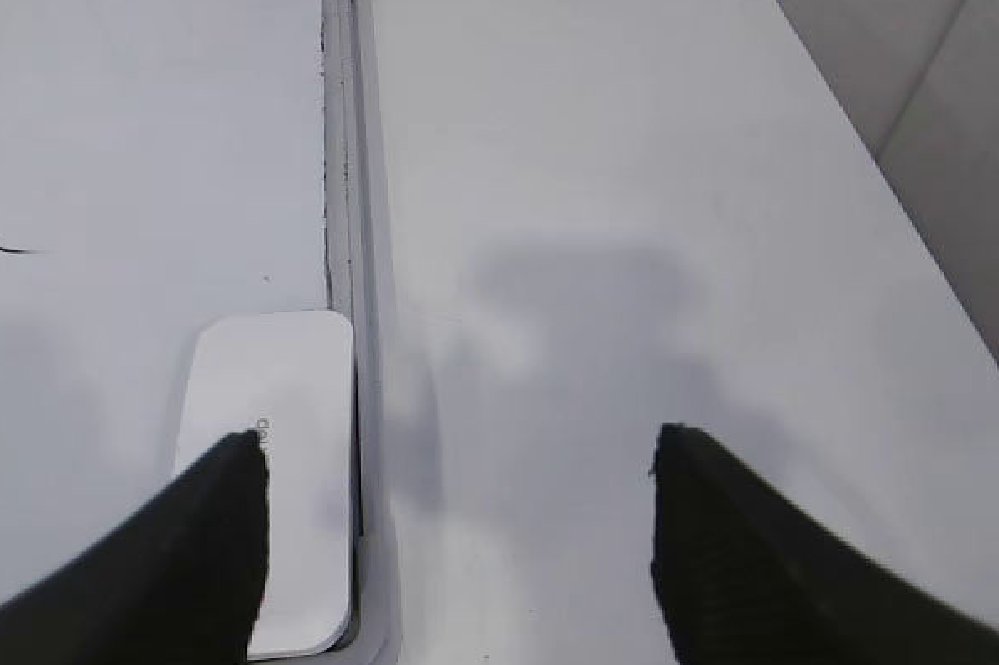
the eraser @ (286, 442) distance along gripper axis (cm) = 15
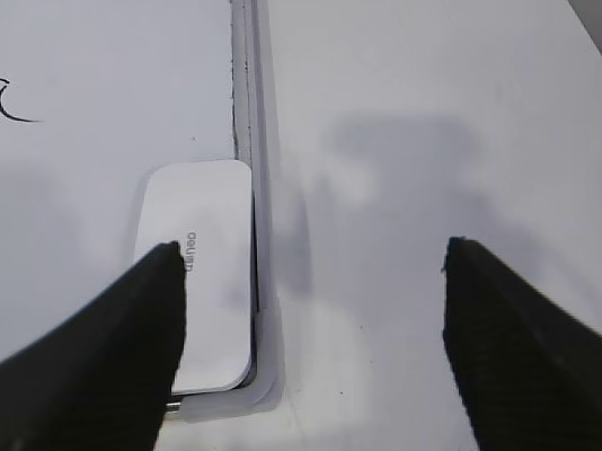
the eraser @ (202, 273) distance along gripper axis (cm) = 14
